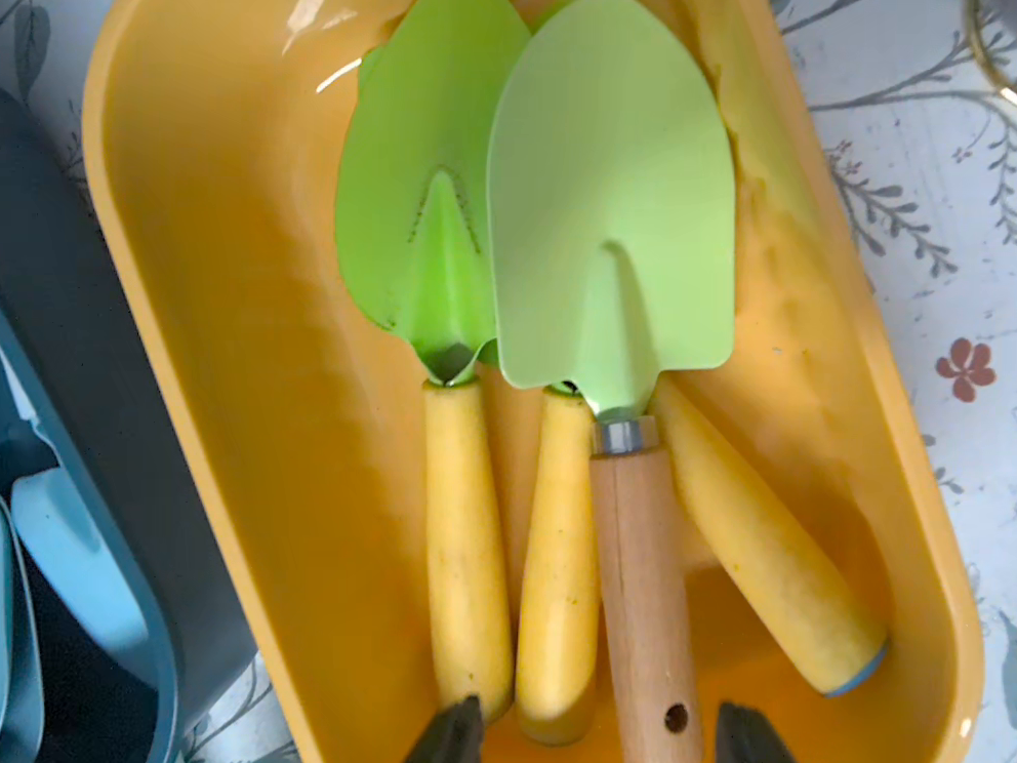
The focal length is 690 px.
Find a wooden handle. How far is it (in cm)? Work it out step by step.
Position in the image: (645, 598)
Edges: (606, 622), (687, 613)
Size in the image = √((687 − 606)² + (622 − 613)²) = 81 px
Physical size ≈ 2.1 cm
Distance = focal length × physical size ÷ size in the image = 690 × 2.1 ÷ 81 = 17.9 cm
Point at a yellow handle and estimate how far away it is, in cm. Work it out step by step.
Position in the image: (466, 551)
Edges: (427, 555), (502, 550)
Size in the image = √((502 − 427)² + (555 − 550)²) = 75 px
Physical size ≈ 2.1 cm
Distance = focal length × physical size ÷ size in the image = 690 × 2.1 ÷ 75 = 19.3 cm
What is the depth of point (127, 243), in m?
0.17
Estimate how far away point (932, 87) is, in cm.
20.4
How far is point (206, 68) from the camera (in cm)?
18.6
